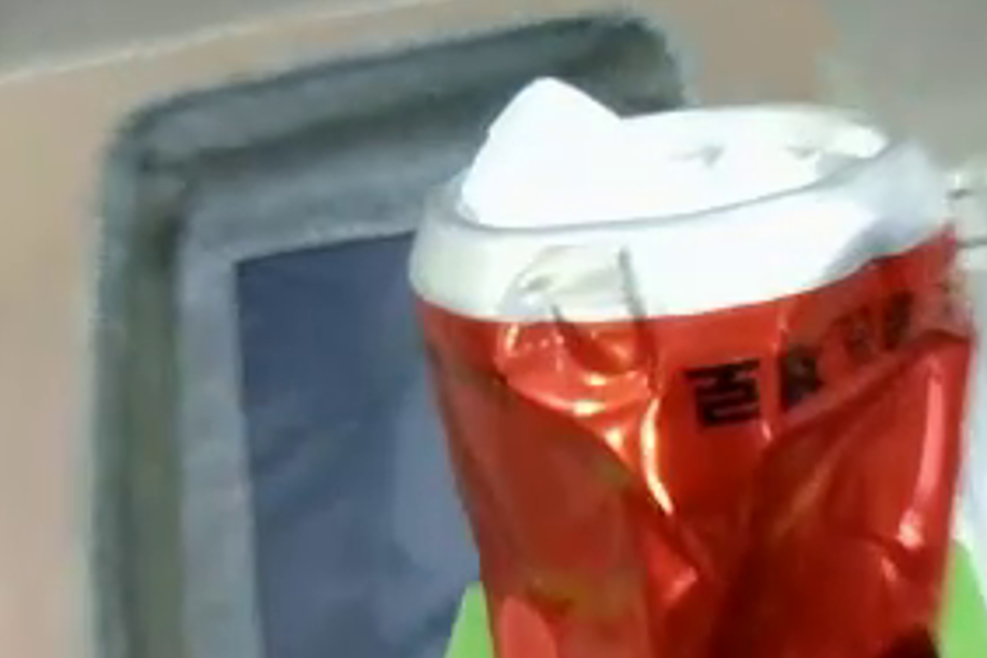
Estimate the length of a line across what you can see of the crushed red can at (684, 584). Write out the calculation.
Physical size ≈ 4.3 cm
Edges: (491, 609), (946, 551)
Apparent size = sqrt((946 - 491)^2 + (609 - 551)^2) = 459 px
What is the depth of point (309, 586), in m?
0.452
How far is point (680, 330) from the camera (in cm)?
9.8
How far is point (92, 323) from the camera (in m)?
0.417
